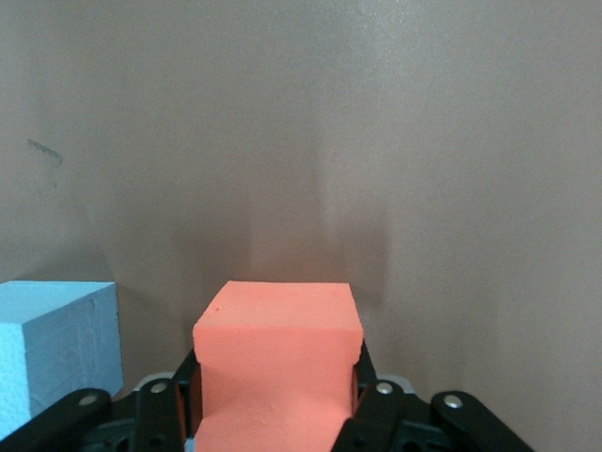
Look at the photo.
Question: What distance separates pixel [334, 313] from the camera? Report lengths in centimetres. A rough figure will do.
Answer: Approx. 14 cm.

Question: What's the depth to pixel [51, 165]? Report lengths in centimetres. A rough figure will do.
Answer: Approx. 18 cm.

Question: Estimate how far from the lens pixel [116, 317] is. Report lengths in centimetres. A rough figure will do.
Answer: Approx. 19 cm.

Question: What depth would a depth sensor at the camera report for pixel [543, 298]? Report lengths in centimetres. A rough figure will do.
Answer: Approx. 18 cm.

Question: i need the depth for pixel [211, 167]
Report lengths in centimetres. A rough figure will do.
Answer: Approx. 18 cm.

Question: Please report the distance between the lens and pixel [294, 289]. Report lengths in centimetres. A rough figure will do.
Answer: Approx. 17 cm.

